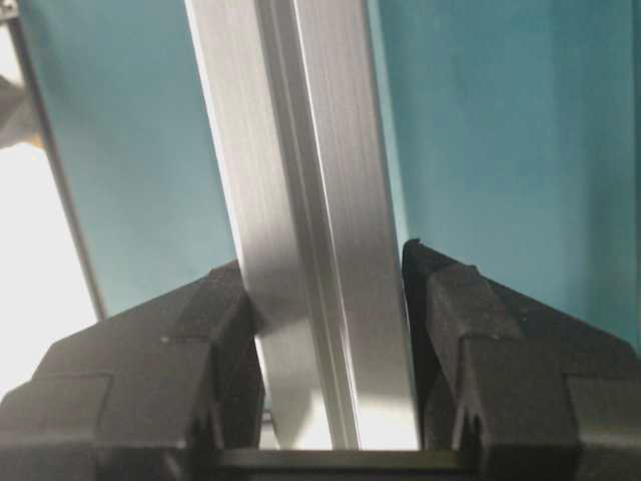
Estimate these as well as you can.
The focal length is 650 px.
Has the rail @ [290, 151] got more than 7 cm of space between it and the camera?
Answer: yes
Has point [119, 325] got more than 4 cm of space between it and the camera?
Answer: yes
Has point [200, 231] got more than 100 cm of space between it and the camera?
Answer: no
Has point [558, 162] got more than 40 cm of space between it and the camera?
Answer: yes
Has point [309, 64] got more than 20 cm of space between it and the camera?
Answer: no
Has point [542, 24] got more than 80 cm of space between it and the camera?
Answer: no
